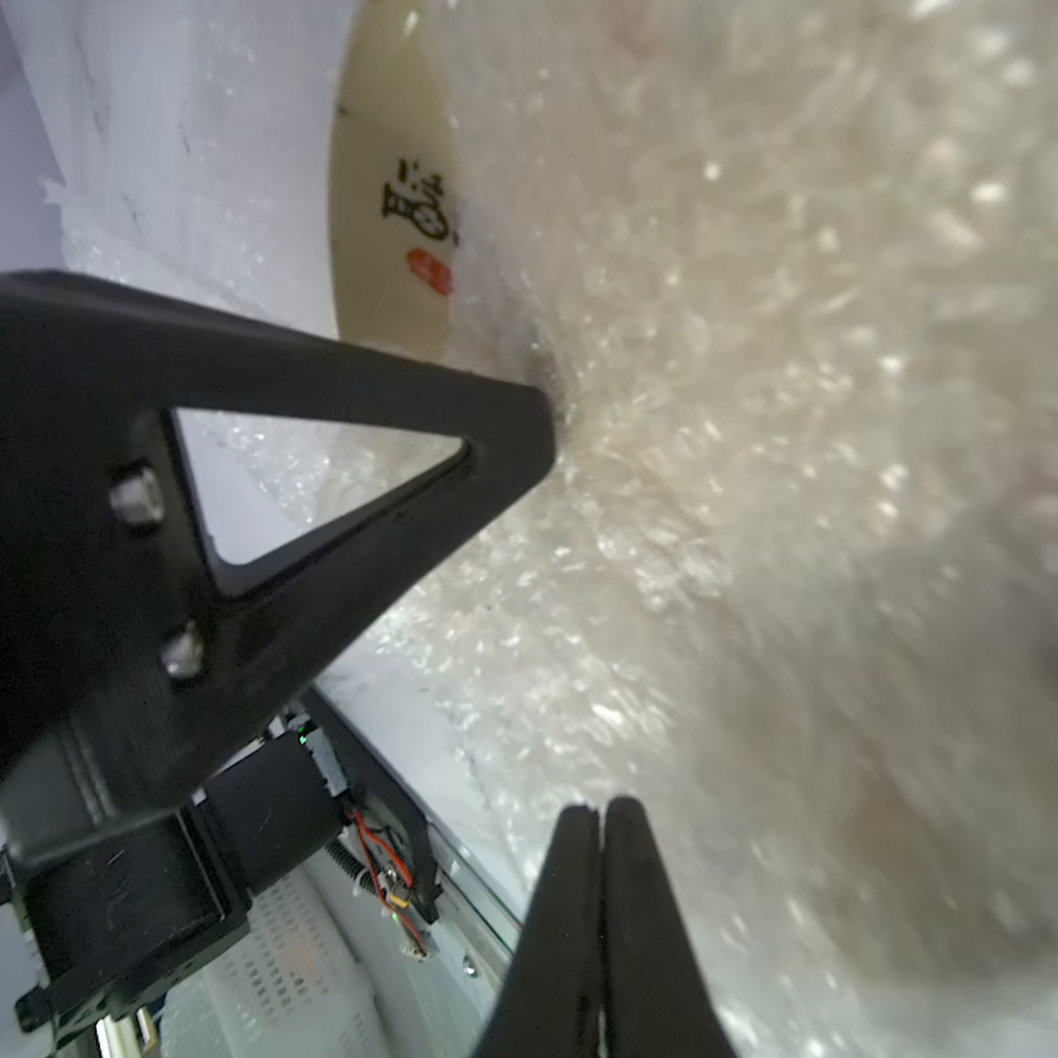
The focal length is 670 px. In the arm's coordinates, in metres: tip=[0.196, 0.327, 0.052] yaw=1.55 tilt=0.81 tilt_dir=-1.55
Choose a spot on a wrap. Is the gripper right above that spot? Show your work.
Wrap: pixel (840, 341)
Where the gripper would land: (743, 706)
Offset right in the image ≈ 0.008 m
Offset up in the image ≈ 0.064 m
Image right, in the arm's axes = (cos(yaw), sin(yaw)) = (cos(1.55), sin(1.55)) = (0.021, 1.000)
Image up, in the arm's axes = (-sin(yaw), cos(yaw)) = (-1.000, 0.021)
Move = offset right × image right + offset up × image up = 0.008 × (0.021, 1.000) + 0.064 × (-1.000, 0.021) = (-0.064, 0.009) m
Target = tip + move = (0.196, 0.327) + (-0.064, 0.009) = (0.132, 0.336) m
Distance to move = √((-0.064)² + 0.009²) = 0.065 m
Lined up (within 0.02 m)? 0.065 ≥ 0.02, so no
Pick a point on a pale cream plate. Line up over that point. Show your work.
Pale cream plate: pixel (387, 218)
Where the gripper would land: (743, 706)
Offset right in the image ≈ -0.086 m
Offset up in the image ≈ 0.067 m
Image right, in the arm's axes = (cos(yaw), sin(yaw)) = (cos(1.55), sin(1.55)) = (0.021, 1.000)
Image up, in the arm's axes = (-sin(yaw), cos(yaw)) = (-1.000, 0.021)
Move = offset right × image right + offset up × image up = -0.086 × (0.021, 1.000) + 0.067 × (-1.000, 0.021) = (-0.069, -0.085) m
Target = tip + move = (0.196, 0.327) + (-0.069, -0.085) = (0.127, 0.242) m
Distance to move = √((-0.069)² + (-0.085)²) = 0.109 m
Lined up to begin with (within 0.02 m)? 0.109 ≥ 0.02, so no
